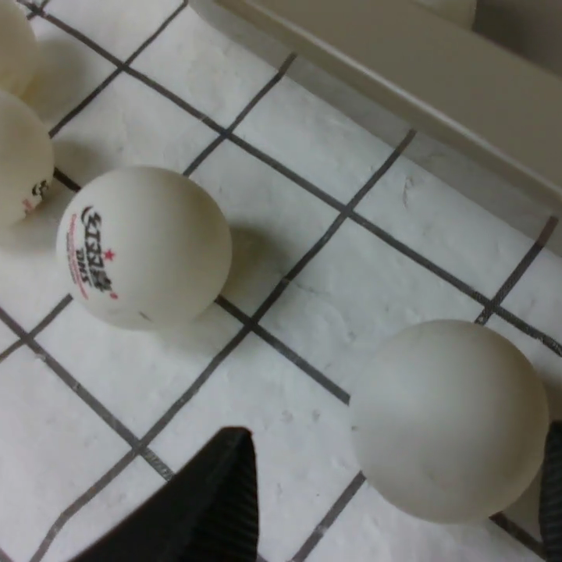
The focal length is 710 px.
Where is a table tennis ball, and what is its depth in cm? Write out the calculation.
Pixel: (449, 410)
Opposite edges: (449, 321), (449, 522)
Apparent span = 522 − 321 = 201 px
Actual span ≈ 3.8 cm
Depth = focal length × actual span / apparent span = 710 × 3.8 / 201 = 13.4 cm
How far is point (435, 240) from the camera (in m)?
0.183
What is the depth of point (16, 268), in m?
0.202
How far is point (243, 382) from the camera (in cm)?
17.5
